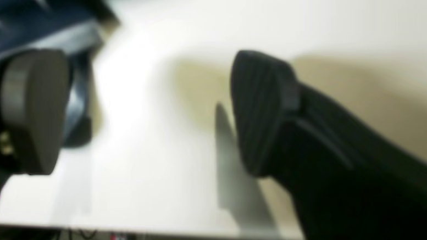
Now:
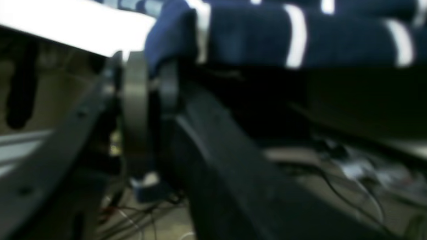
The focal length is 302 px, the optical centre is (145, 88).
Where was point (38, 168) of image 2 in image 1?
on the gripper
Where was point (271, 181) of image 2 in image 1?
on the gripper
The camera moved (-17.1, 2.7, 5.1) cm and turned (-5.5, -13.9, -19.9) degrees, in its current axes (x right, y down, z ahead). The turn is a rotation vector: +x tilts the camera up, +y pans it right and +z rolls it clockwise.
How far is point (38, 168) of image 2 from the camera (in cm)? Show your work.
In image 1: it moves with the camera, so can't triangulate
Estimated depth ≈ 6.4 cm
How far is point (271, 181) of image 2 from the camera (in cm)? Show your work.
In image 1: it moves with the camera, so can't triangulate
Estimated depth ≈ 5.9 cm
